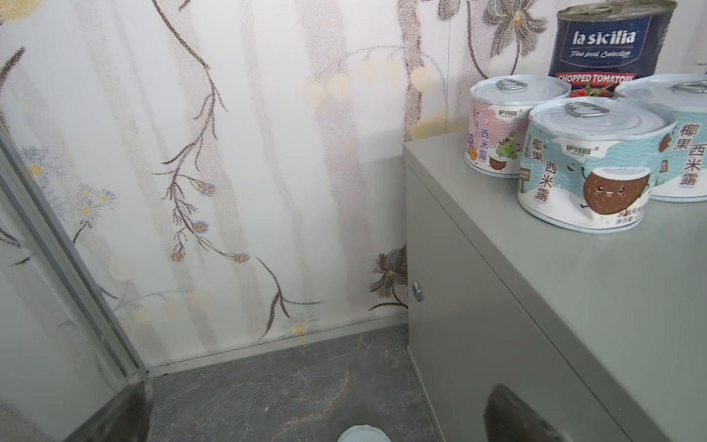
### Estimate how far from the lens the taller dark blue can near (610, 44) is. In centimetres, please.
Its depth is about 27.4 centimetres.

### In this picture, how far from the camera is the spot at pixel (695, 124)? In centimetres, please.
Somewhere near 23.4 centimetres.

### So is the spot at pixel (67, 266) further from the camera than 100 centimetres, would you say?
No.

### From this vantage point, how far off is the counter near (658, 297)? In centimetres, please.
The counter near (658, 297) sits about 19.4 centimetres away.

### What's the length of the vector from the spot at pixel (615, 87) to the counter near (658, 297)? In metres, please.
~0.172 metres

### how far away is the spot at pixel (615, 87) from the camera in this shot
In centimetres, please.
That's 28.7 centimetres.

